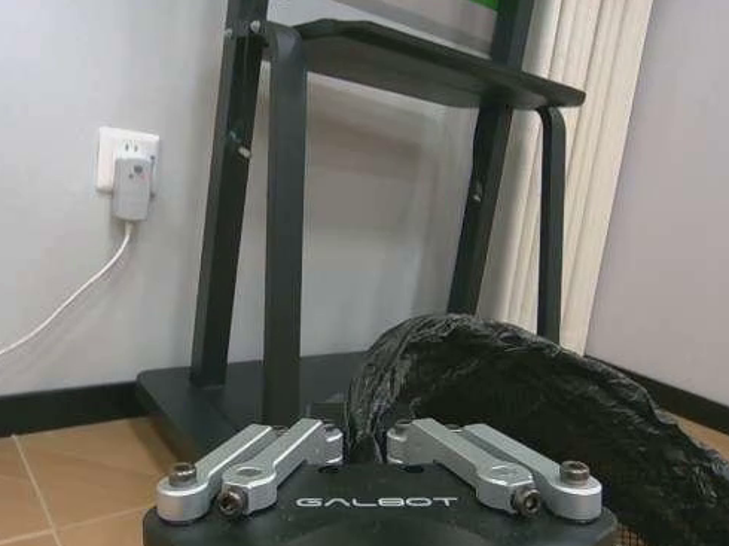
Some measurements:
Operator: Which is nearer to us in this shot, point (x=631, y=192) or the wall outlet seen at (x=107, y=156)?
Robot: The wall outlet seen at (x=107, y=156)
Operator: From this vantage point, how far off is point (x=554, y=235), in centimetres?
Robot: Approx. 97.8 centimetres
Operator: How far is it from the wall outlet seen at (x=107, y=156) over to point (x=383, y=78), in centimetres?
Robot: Approx. 41.1 centimetres
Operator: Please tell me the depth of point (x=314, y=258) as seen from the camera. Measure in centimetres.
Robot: Approx. 104.2 centimetres
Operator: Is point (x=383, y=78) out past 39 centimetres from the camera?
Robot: Yep
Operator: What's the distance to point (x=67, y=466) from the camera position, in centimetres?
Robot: Approx. 72.2 centimetres
